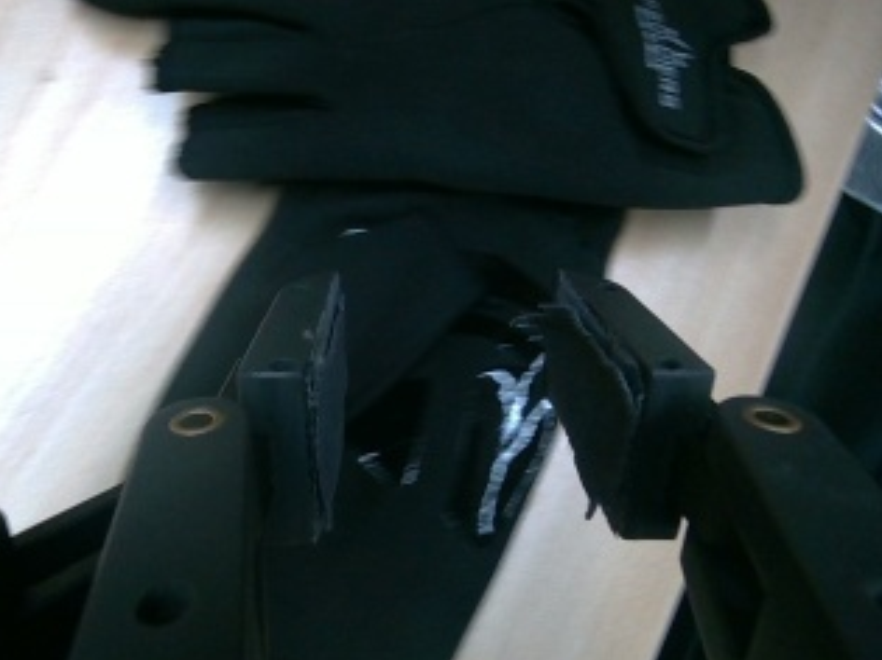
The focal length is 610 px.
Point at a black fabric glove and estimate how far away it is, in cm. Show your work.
Pixel: (469, 104)
Edge pixels: (157, 77), (782, 119)
Size in pixels = √((782 − 157)² + (119 − 77)²) = 626 px
Real size ≈ 19.0 cm
Distance from the camera = focal length × real size ÷ size in pixels = 610 × 19.0 ÷ 626 = 18.5 cm
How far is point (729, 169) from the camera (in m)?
0.18
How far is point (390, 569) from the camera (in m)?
0.15
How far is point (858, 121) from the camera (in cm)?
21.9
